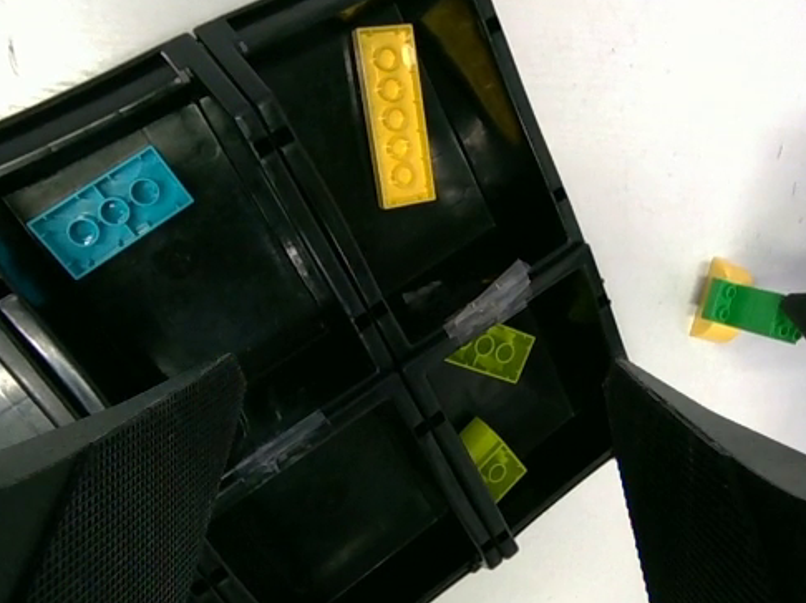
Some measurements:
### From the viewpoint of someone facing the lens, which side is the green lego at (742, 307) on when compared to the yellow lego at (385, 50), right or left?
left

### Is it untrue that the blue brick at (115, 211) is not right of the green lego at (742, 307)?
no

### First claim: the green lego at (742, 307) is closer to the camera than the blue brick at (115, 211). Second claim: the blue brick at (115, 211) is closer to the camera than the green lego at (742, 307). Which should be rejected, the second claim or the first claim?
the first claim

### To find the yellow lego at (385, 50) in the image after spotting the blue brick at (115, 211), should I look right or left?
right

### A time-of-flight sensor at the camera times light round trips. Which gives the longer round trip: the green lego at (742, 307) or the blue brick at (115, 211)?
the green lego

